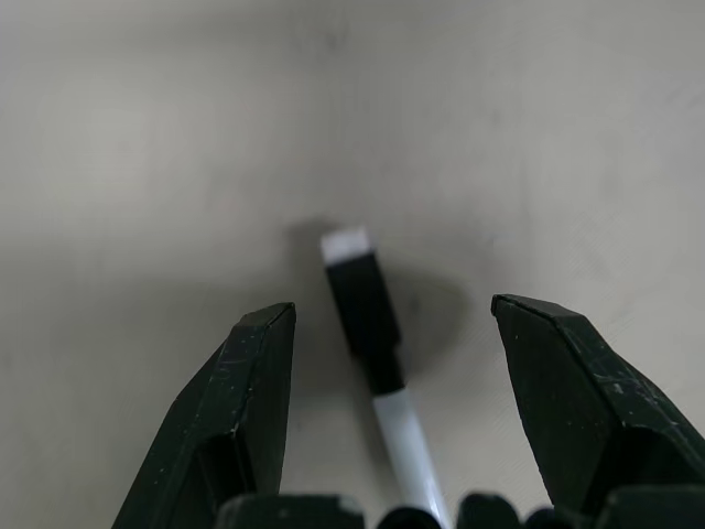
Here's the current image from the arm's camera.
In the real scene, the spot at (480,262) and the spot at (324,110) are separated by 0.056 meters, point to point.
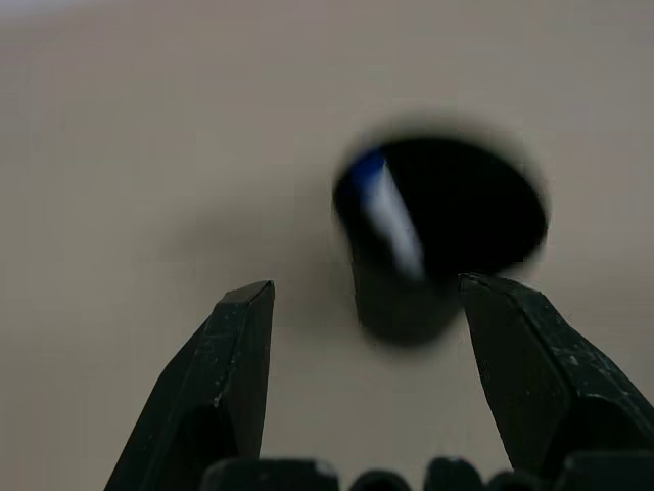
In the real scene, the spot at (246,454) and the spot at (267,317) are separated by 0.032 meters, point to point.
